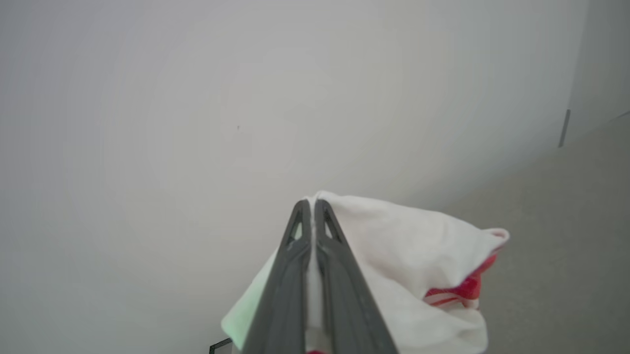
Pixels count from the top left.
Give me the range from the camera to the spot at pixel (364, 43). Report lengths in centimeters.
About 40.5 centimeters
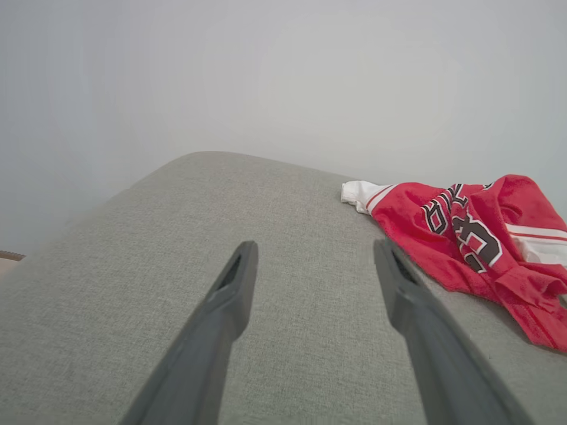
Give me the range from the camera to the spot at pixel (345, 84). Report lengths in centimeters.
About 59.4 centimeters
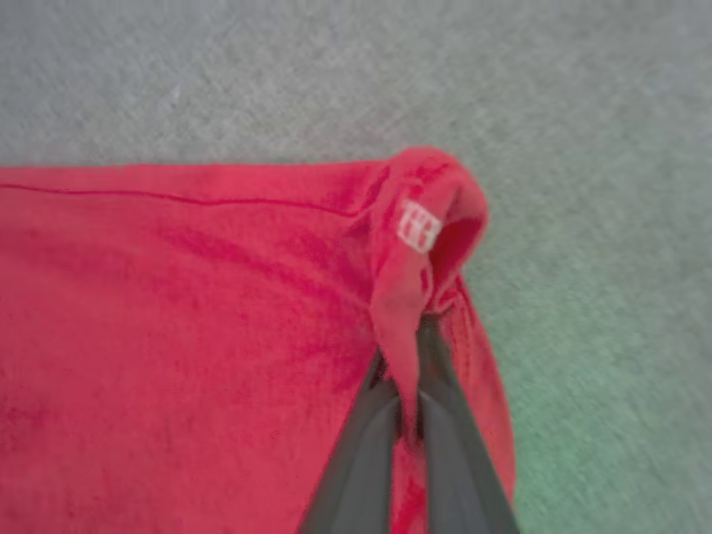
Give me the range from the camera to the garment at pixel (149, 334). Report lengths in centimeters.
About 12.5 centimeters
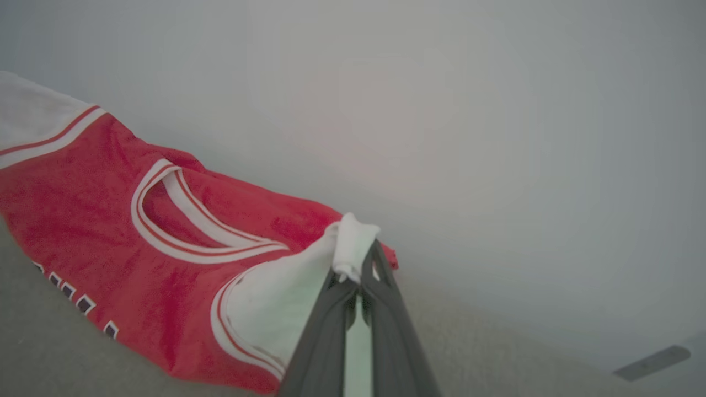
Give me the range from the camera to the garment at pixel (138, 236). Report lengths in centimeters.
About 25.4 centimeters
